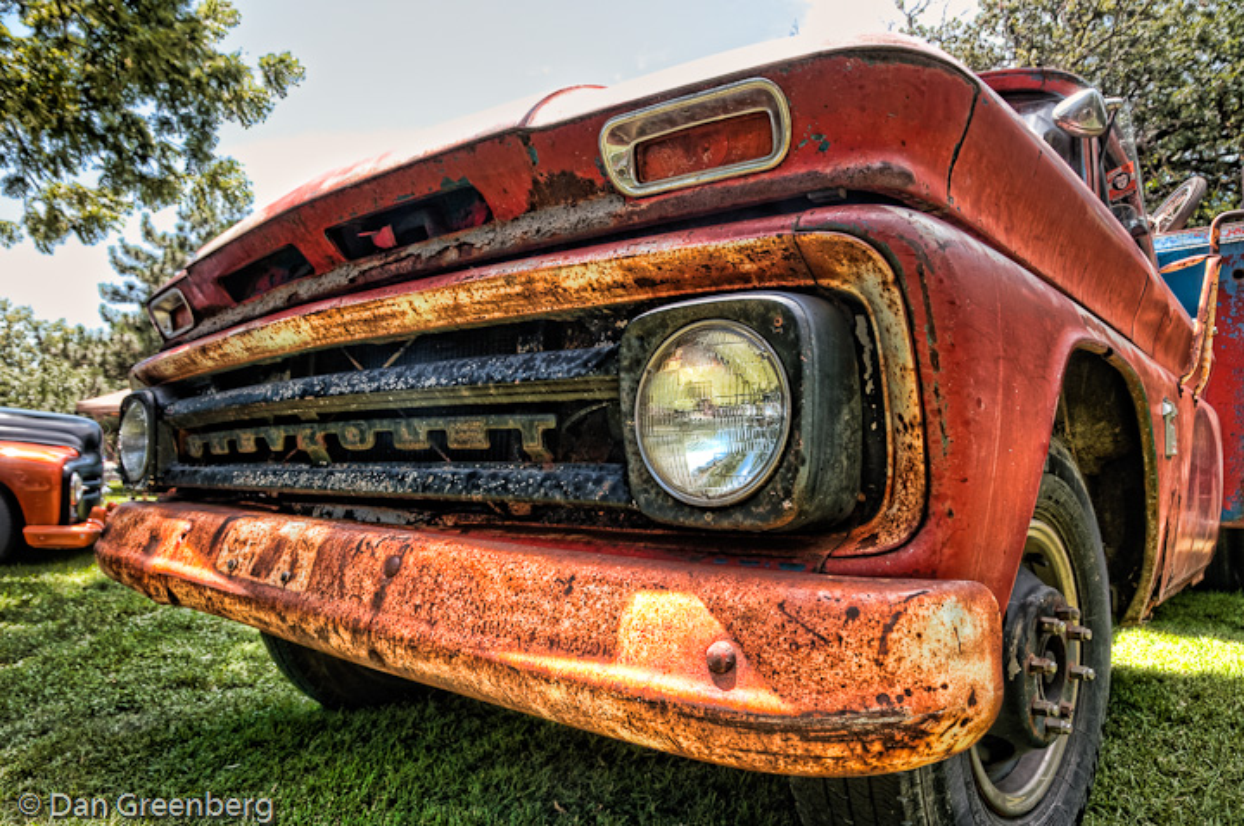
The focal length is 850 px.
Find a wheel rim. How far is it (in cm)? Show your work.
Pixel: (994, 754)
Edge pixels: (1011, 816), (1056, 533)
Span in the image = sqrt((1056 - 1011)^2 + (816 - 533)^2) = 287 px
True span ≈ 41.8 cm
Depth = focal length * true span / span in the image = 850 * 41.8 / 287 = 123.8 cm
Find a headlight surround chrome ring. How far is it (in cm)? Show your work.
Pixel: (712, 413)
Edge pixels: (704, 507), (723, 318)
Span in the image = sqrt((723 - 704)^2 + (507 - 318)^2) = 190 px
True span ≈ 19.9 cm
Depth = focal length * true span / span in the image = 850 * 19.9 / 190 = 89.0 cm
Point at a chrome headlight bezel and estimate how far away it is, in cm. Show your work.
Pixel: (809, 424)
Edge pixels: (726, 296), (800, 526)
Span in the image = sqrt((800 - 726)^2 + (526 - 296)^2) = 242 px
True span ≈ 24.0 cm
Depth = focal length * true span / span in the image = 850 * 24.0 / 242 = 84.3 cm
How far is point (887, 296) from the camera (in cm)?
84.8
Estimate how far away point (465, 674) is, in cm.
92.7
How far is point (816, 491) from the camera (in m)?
0.826
